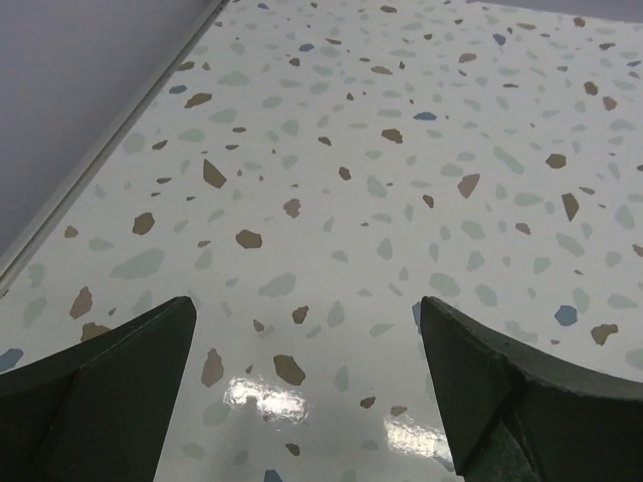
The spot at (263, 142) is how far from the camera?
31.5cm.
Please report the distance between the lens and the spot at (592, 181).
29.6cm.
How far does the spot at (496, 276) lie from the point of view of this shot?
25.0cm.
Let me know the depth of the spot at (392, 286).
24.6cm.
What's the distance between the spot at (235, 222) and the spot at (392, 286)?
11.5cm.
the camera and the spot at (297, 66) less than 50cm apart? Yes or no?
Yes.
